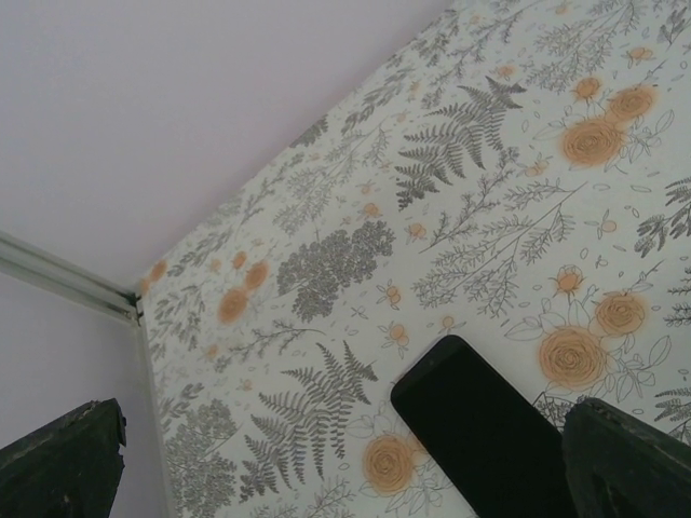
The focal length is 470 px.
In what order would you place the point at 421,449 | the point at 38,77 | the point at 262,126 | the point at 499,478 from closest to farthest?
the point at 499,478 → the point at 421,449 → the point at 38,77 → the point at 262,126

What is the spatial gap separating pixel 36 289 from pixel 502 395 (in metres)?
0.511

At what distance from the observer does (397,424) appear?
34.6 centimetres

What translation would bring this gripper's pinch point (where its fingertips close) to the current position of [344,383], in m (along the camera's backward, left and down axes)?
(-0.289, 0.000, 0.068)

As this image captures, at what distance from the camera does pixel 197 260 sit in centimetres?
56.2

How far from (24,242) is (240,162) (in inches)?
10.39

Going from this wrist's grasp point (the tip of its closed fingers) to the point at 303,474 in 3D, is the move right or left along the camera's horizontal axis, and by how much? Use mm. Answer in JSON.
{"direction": "left", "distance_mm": 32}

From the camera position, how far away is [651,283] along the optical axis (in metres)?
0.302

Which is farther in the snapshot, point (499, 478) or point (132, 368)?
point (132, 368)

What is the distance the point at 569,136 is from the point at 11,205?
0.555m

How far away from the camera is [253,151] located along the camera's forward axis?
56.8 centimetres

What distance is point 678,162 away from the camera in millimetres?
327

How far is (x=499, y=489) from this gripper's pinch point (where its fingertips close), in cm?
24.2

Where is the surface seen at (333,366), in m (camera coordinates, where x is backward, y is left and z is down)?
(-0.397, 0.011, 0.091)

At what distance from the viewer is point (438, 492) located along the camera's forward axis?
0.310m

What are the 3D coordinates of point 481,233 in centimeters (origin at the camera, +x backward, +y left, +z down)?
(-38.1, -10.9, -2.1)

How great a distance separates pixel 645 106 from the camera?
35.7 cm

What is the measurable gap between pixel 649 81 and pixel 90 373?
604mm

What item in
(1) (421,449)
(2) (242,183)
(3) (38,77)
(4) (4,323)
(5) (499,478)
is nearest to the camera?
(5) (499,478)

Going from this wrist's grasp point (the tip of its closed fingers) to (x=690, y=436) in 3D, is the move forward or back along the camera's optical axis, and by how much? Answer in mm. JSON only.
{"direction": "forward", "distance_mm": 164}

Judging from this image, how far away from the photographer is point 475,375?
327 mm

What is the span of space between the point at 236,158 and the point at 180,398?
28.4cm

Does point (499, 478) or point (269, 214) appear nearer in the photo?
point (499, 478)

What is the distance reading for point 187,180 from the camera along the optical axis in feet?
1.834

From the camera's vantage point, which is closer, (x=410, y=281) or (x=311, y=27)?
(x=410, y=281)

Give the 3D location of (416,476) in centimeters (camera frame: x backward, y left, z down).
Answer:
(-32.2, -4.8, 15.0)

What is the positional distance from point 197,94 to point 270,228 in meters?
0.163
